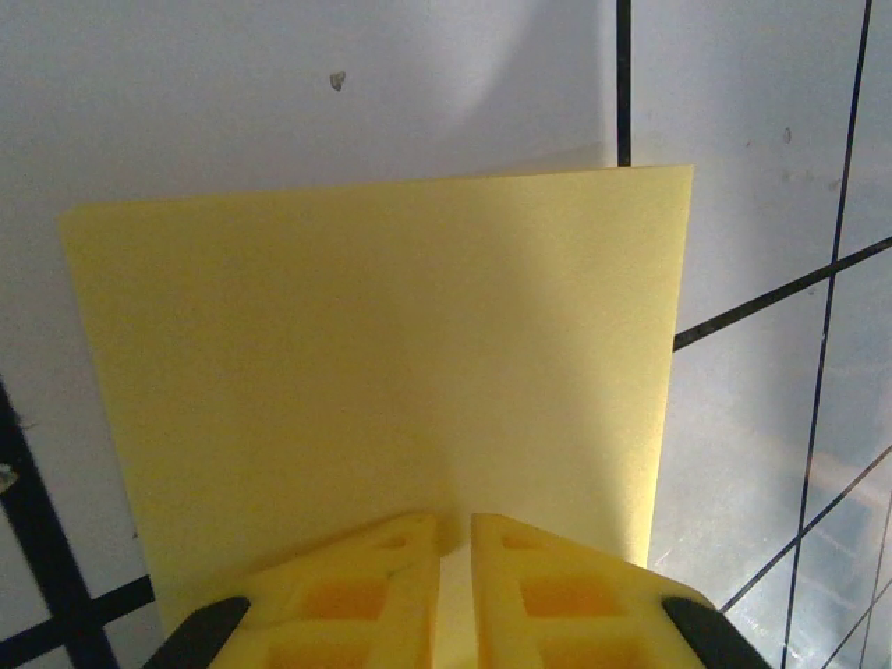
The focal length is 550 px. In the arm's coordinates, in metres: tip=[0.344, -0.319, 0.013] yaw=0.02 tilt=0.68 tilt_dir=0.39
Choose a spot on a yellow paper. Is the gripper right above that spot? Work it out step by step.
Yellow paper: pixel (329, 361)
Spot straight below the gripper: (446, 534)
Gap right in the picture: about -0.020 m
Gap up in the picture: about 0.034 m
Picture right, in the arm's axes = (cos(yaw), sin(yaw)) = (cos(0.02), sin(0.02)) = (1.000, 0.020)
Picture up, in the arm's axes = (-sin(yaw), cos(yaw)) = (-0.020, 1.000)
Move = gap right * picture right + gap up * picture up = -0.020 * (1.000, 0.020) + 0.034 * (-0.020, 1.000) = (-0.021, 0.034) m
Target = tip + move = (0.344, -0.319) + (-0.021, 0.034) = (0.323, -0.285) m
Length of the move = sqrt((-0.021)^2 + 0.034^2) = 0.040 m
Lined up (within 0.02 m)? 0.040 >= 0.02, so no
